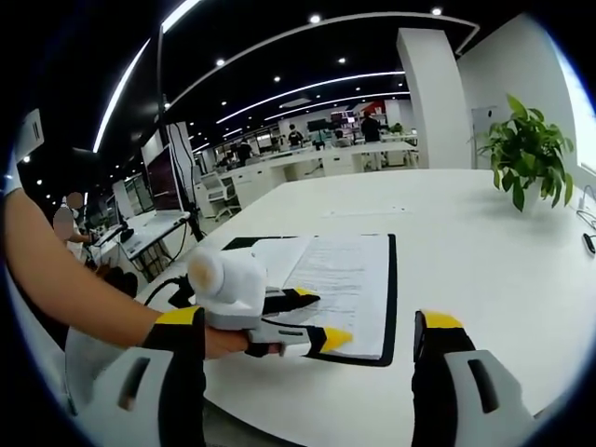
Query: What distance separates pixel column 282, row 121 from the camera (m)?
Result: 5.61 meters
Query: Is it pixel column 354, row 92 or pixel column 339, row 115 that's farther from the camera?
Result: Pixel column 354, row 92
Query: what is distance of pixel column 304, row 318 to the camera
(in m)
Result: 0.27 meters
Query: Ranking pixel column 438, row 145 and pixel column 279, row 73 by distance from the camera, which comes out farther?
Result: Pixel column 279, row 73
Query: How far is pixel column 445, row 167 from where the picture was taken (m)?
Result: 2.12 meters
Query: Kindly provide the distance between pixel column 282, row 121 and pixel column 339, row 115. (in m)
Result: 2.05 meters
